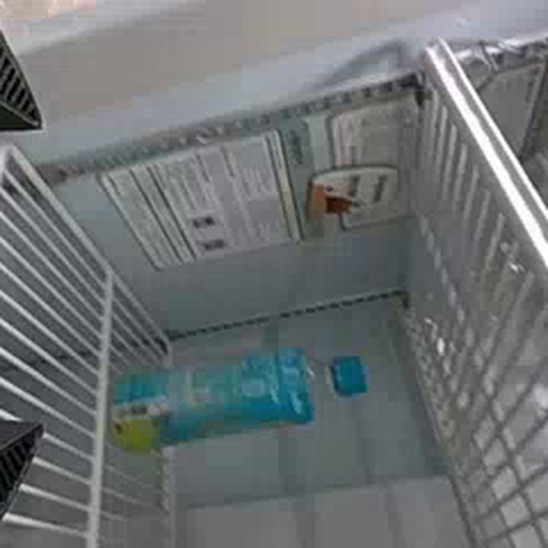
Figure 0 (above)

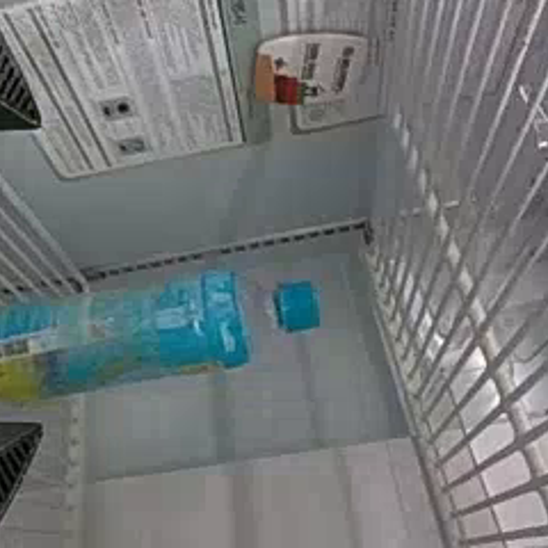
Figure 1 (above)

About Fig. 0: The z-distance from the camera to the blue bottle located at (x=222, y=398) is 380 millimetres.
